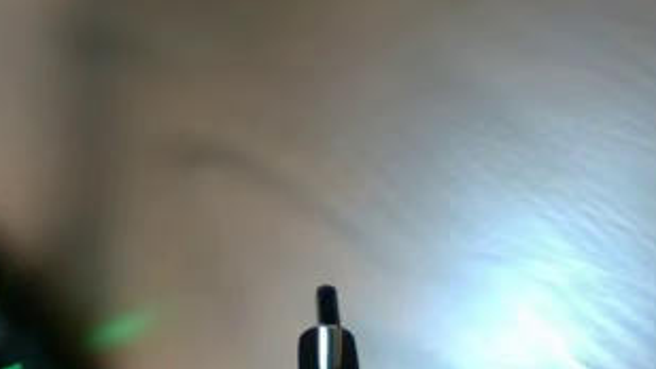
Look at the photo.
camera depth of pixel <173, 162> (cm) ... 29.8
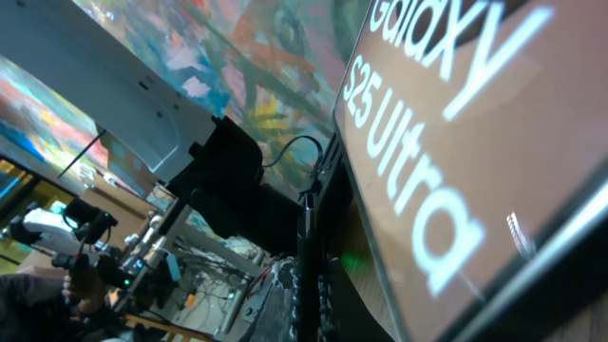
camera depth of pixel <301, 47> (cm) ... 85.5
